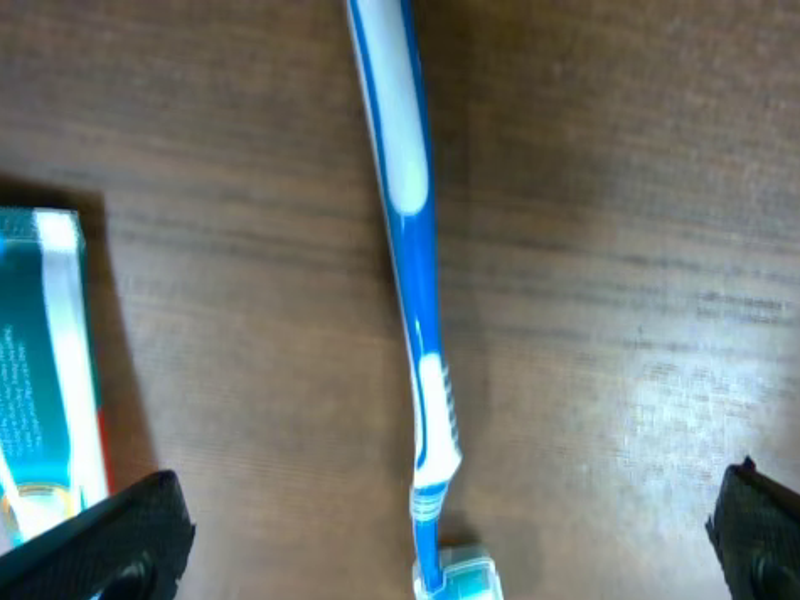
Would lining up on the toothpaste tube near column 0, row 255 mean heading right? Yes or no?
no
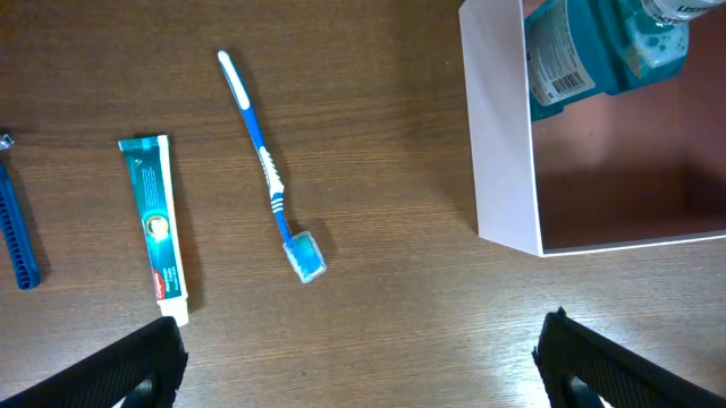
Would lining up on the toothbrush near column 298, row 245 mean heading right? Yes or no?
no
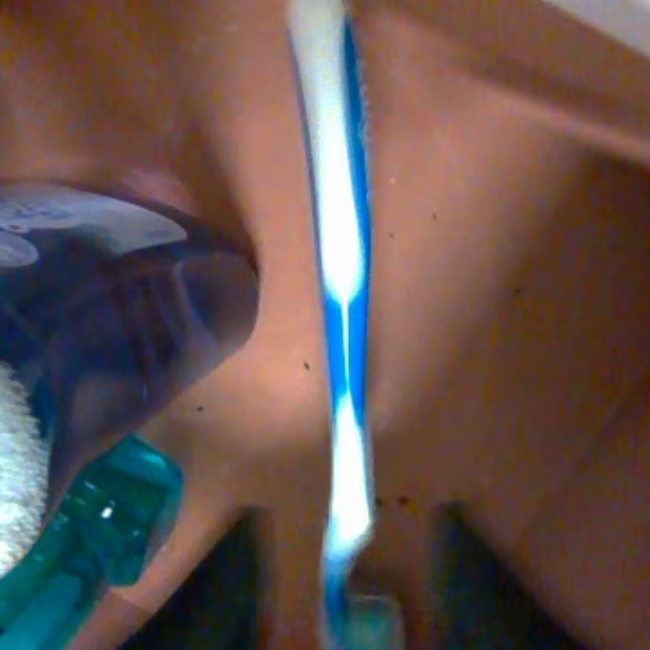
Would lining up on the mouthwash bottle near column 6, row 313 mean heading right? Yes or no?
no
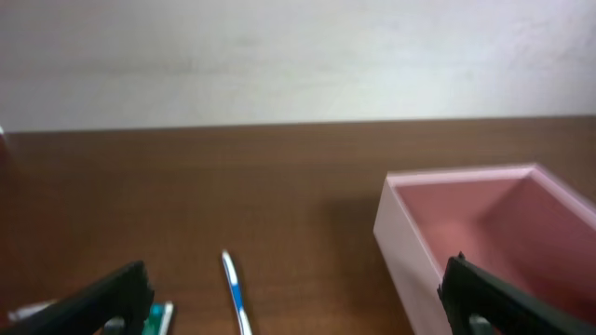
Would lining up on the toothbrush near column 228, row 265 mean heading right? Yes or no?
no
